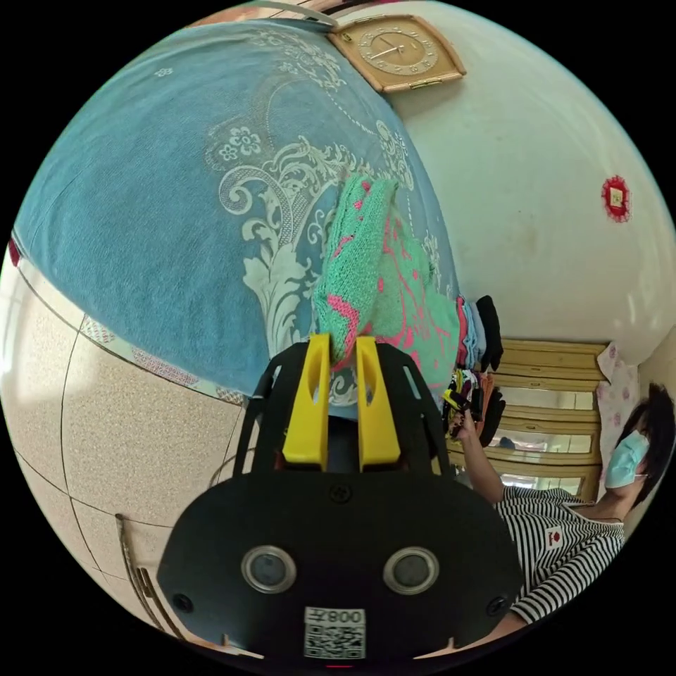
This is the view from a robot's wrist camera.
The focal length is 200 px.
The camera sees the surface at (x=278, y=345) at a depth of 19.1 cm.
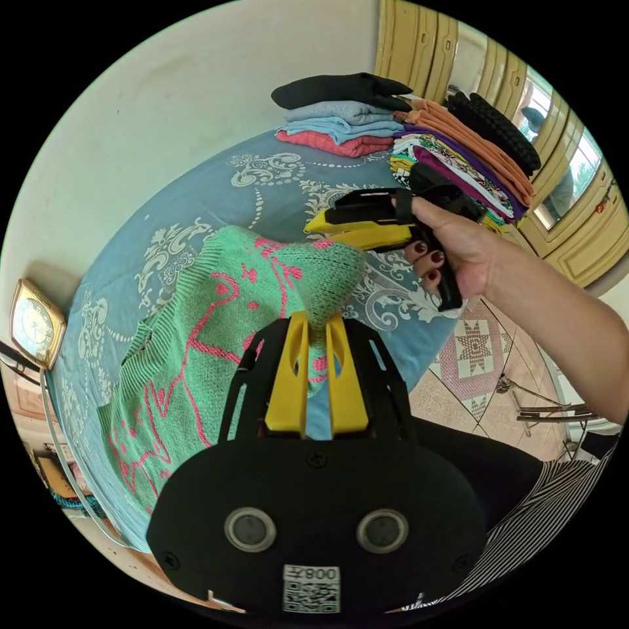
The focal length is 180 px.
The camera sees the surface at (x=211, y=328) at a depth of 25.6 cm.
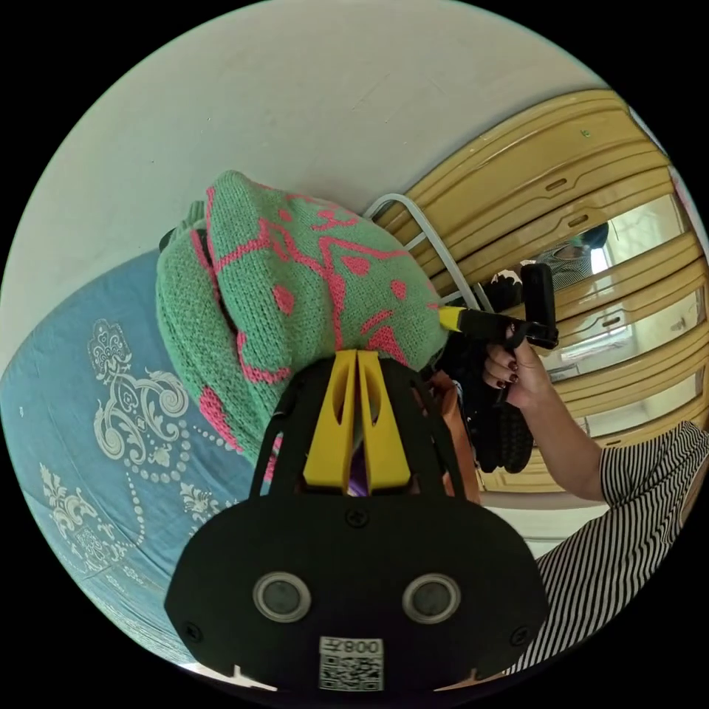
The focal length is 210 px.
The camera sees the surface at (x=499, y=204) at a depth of 42.6 cm.
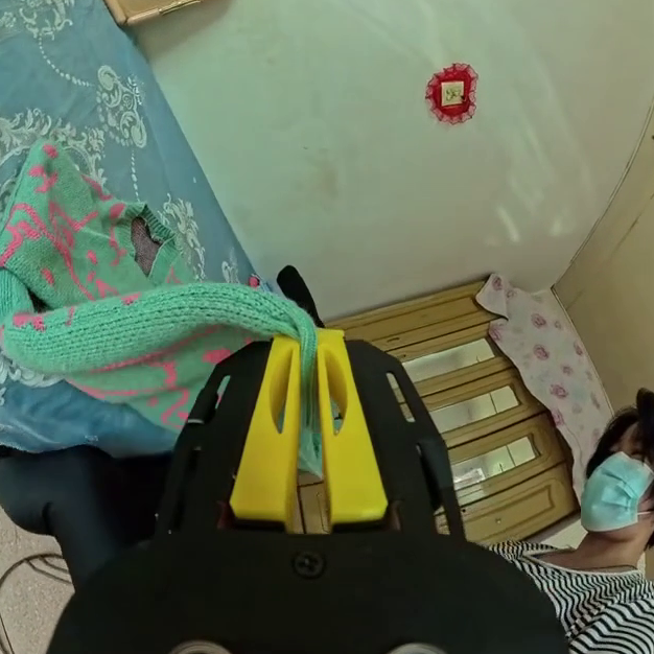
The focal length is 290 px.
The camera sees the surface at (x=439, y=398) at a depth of 197.0 cm.
